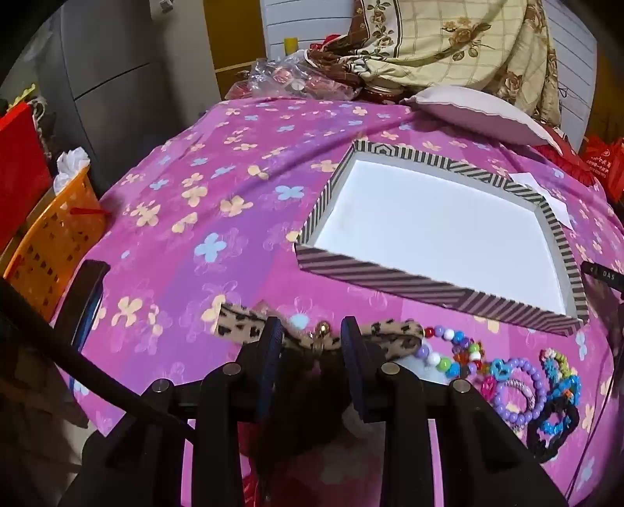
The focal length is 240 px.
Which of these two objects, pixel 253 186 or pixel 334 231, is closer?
pixel 334 231

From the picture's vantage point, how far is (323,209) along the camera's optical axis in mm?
248

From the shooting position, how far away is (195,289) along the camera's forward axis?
0.22 metres

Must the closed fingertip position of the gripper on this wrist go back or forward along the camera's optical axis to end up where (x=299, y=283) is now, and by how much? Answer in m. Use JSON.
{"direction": "forward", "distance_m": 0.091}

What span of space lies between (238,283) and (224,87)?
137.9 centimetres

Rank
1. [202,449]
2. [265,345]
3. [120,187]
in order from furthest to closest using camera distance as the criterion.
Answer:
[120,187], [265,345], [202,449]

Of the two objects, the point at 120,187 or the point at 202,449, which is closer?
the point at 202,449

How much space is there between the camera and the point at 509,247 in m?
0.23

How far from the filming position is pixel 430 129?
1.495 feet

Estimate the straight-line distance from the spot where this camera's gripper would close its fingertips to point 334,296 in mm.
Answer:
82

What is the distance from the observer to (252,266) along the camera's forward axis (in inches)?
9.31

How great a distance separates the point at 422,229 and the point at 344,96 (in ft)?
2.23

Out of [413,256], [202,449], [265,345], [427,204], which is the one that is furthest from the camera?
[427,204]

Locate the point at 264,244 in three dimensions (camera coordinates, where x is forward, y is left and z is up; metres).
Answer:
(0.254, 0.052, 0.019)

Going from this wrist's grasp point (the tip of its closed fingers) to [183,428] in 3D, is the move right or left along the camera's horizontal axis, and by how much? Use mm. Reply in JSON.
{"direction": "left", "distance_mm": 41}

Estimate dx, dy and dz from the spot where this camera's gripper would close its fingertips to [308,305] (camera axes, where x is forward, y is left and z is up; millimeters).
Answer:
(76, 3, -3)

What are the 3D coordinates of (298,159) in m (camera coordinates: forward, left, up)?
(0.345, 0.022, 0.158)

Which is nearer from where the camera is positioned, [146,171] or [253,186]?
[253,186]

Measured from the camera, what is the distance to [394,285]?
0.19m

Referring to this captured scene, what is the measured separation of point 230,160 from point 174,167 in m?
0.14

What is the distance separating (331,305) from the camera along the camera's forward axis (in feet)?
0.67

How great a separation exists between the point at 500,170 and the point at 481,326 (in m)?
0.38

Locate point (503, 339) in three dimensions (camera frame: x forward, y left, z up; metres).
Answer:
(0.164, -0.180, -0.073)

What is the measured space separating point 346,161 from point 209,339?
0.27 m

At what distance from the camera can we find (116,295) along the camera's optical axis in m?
0.22

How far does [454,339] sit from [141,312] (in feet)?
1.00

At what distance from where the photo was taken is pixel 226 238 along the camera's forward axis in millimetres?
264
